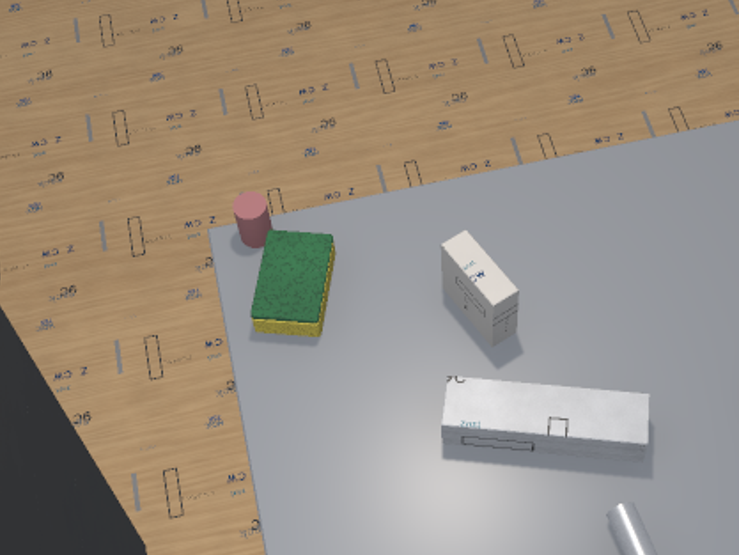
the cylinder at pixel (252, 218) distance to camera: 1.25 m
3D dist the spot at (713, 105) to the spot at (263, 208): 1.32 m
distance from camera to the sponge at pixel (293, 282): 1.23 m
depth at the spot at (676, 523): 1.10 m
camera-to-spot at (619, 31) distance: 2.44 m
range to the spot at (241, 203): 1.26 m
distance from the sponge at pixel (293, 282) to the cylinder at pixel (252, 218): 0.08 m
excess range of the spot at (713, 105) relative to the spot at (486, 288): 1.17 m
